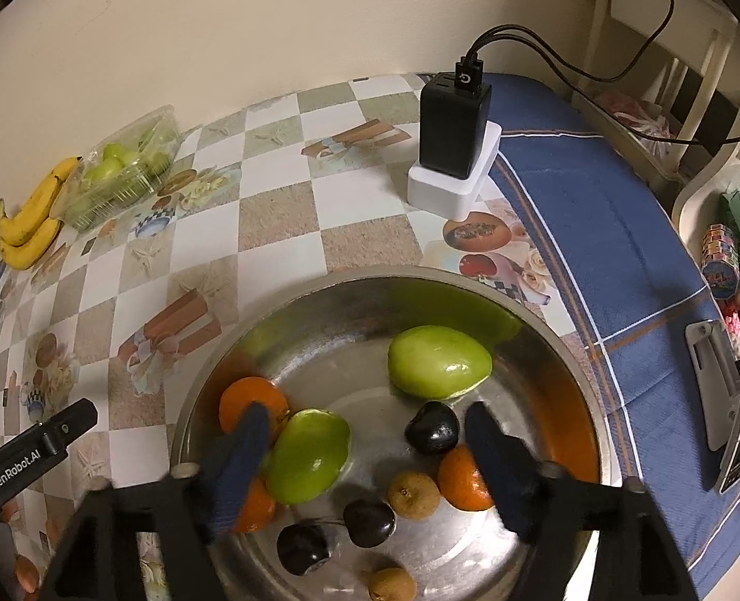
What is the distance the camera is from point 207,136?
32.3 cm

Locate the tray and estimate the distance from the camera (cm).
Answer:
(120, 172), 24.7 cm

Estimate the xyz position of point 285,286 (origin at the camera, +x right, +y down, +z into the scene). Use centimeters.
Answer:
(-5.7, -1.0, 21.3)

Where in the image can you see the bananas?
[33,214]

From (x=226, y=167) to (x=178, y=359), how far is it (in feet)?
0.653

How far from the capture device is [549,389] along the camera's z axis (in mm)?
150

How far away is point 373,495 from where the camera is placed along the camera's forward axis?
15.0 centimetres

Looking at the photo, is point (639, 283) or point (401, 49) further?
point (401, 49)

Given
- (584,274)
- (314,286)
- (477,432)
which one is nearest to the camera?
(477,432)

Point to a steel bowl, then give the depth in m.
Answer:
[549,377], 0.150 m

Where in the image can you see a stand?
[708, 390]

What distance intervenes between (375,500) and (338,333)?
0.098 metres

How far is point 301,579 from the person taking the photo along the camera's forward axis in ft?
0.414

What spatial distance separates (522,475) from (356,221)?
0.204 metres

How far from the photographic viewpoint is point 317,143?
28.4 cm

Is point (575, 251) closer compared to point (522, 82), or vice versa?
point (575, 251)

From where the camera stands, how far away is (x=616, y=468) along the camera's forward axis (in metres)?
0.136

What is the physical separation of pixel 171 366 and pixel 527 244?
0.894 ft

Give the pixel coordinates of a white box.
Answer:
(440,191)

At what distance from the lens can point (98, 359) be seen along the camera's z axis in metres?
0.199

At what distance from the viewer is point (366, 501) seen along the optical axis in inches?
5.35

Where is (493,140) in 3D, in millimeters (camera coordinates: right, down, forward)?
(103, -136, 231)
